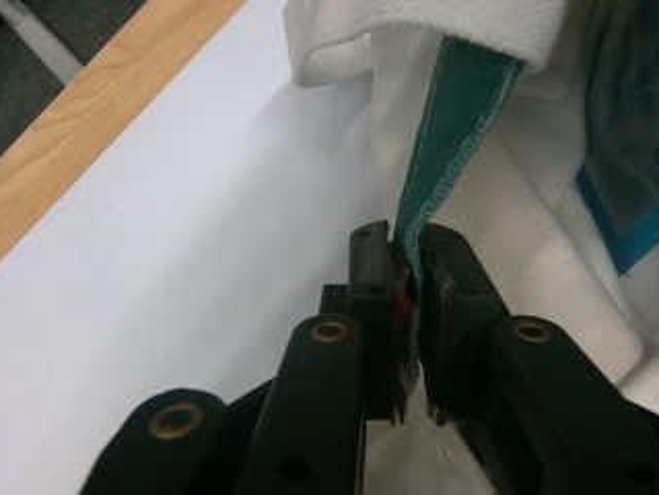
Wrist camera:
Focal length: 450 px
measured depth of the surface at column 647, row 281: 137 millimeters.
depth of the surface at column 260, row 114: 206 millimeters.
the surface at column 167, row 122 depth estimate: 222 millimeters.
the surface at column 95, row 128 or the surface at column 235, row 265 nearer camera: The surface at column 235, row 265.
the surface at column 31, row 159 depth from viewpoint: 272 millimeters.
lens-to-surface at column 377, row 174 distance: 177 millimeters.
